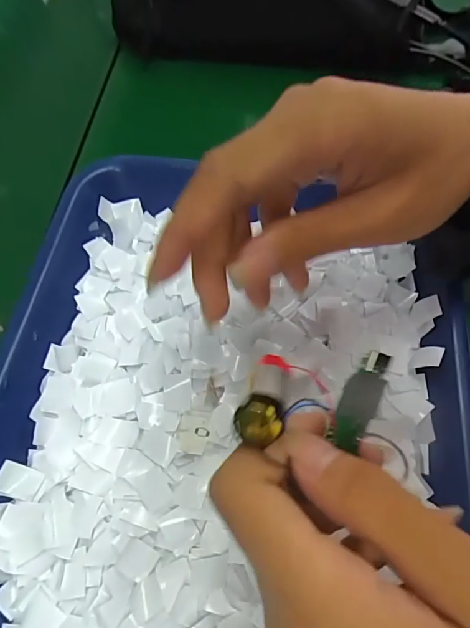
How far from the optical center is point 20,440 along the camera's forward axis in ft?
0.741

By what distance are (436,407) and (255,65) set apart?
353 mm

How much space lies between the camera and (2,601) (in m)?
0.196

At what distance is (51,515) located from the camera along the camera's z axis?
8.12 inches

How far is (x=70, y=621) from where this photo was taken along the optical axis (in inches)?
7.33

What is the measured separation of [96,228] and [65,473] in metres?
0.158

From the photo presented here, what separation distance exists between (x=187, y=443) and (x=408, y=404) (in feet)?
0.389

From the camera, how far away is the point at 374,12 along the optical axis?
354 millimetres

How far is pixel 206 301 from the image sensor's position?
0.577 feet

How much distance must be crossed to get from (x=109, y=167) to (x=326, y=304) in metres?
0.175

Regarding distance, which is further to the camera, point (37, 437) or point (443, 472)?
point (37, 437)

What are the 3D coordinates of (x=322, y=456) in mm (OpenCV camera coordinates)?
(27, 43, 123)

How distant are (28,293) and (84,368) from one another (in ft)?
0.195

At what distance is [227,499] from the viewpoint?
11.4 cm

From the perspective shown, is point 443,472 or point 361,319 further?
point 361,319

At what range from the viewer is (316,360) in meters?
0.225

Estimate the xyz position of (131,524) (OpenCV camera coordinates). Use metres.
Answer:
(-0.050, 0.103, 0.202)

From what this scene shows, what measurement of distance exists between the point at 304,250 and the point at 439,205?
0.184ft

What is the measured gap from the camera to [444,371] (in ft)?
0.706

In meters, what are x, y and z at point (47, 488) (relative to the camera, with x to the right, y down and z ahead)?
(-0.095, 0.090, 0.215)

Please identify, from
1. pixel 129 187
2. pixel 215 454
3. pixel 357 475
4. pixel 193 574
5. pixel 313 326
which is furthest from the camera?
pixel 129 187

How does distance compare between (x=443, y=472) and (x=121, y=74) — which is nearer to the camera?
(x=443, y=472)

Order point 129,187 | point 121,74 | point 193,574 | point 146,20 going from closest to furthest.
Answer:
point 193,574 → point 129,187 → point 146,20 → point 121,74
